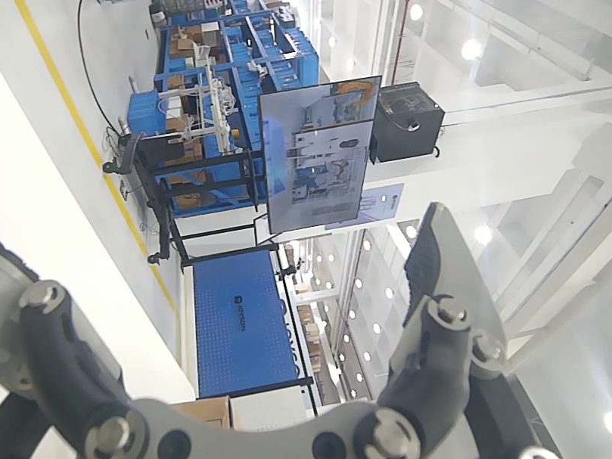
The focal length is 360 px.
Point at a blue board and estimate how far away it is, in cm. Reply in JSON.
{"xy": [240, 319], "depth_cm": 373.4}
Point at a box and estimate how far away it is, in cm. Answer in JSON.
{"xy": [209, 410], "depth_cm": 38.1}
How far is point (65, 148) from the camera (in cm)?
182.7
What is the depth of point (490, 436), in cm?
6.9
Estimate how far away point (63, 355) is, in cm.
7.3
